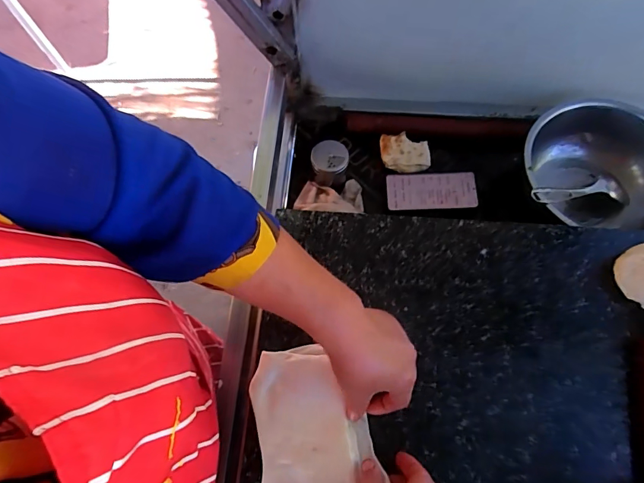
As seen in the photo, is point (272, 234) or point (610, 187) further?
point (610, 187)

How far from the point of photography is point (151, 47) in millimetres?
1816

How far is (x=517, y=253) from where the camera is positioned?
1.626 ft

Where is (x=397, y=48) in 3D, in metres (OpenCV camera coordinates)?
(0.135, -0.343, 0.740)

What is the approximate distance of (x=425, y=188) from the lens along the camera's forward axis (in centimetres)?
73.0

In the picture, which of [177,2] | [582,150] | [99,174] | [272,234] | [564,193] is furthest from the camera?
[177,2]

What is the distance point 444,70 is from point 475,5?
0.398 feet

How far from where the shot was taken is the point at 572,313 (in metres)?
0.47

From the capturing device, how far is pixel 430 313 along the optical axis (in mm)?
478

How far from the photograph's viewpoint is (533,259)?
0.49m

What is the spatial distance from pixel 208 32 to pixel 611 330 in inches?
71.54

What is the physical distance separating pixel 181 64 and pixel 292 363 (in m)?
1.70

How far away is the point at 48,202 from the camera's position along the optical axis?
0.21m

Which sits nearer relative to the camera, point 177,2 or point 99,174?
point 99,174

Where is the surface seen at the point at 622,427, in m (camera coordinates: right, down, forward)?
(0.312, 0.193, 0.425)

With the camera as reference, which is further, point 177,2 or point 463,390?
point 177,2

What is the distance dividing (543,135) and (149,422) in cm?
75.0

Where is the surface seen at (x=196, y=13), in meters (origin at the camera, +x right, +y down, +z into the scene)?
(-0.534, -0.973, 1.794)

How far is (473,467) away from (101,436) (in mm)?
391

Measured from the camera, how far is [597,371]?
445 mm

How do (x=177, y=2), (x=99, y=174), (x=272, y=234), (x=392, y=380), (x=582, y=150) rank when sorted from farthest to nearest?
(x=177, y=2), (x=582, y=150), (x=392, y=380), (x=272, y=234), (x=99, y=174)

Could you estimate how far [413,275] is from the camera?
0.49 metres

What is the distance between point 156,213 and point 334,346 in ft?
0.57
